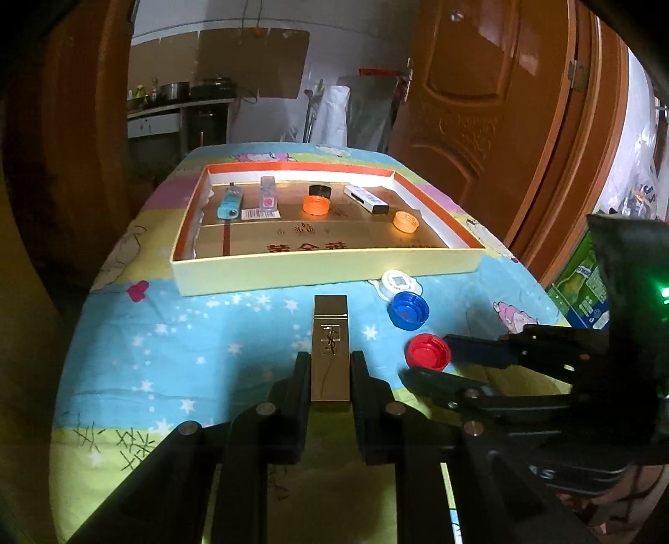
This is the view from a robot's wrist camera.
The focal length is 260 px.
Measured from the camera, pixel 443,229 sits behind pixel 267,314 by 13.0 centimetres.
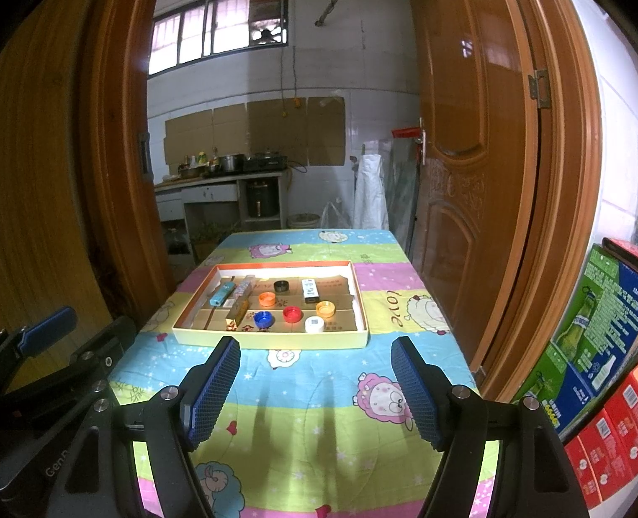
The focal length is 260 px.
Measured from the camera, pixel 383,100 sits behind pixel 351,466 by 182.0 centimetres.
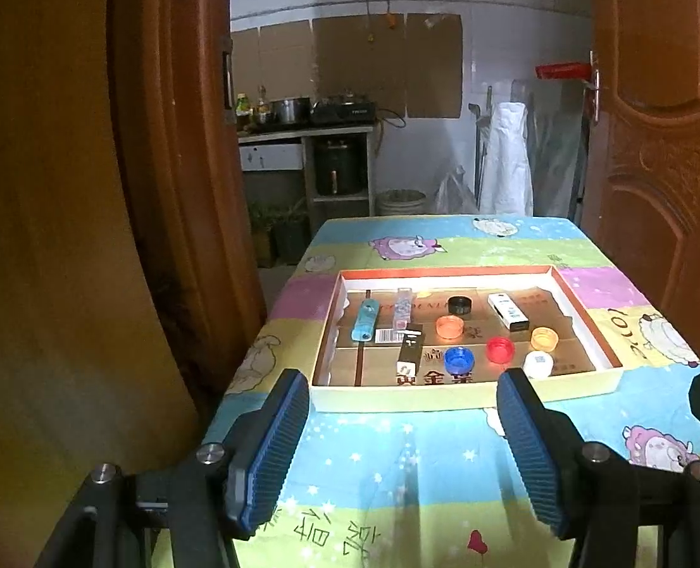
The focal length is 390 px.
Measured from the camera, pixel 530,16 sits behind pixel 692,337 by 117.0 centimetres.
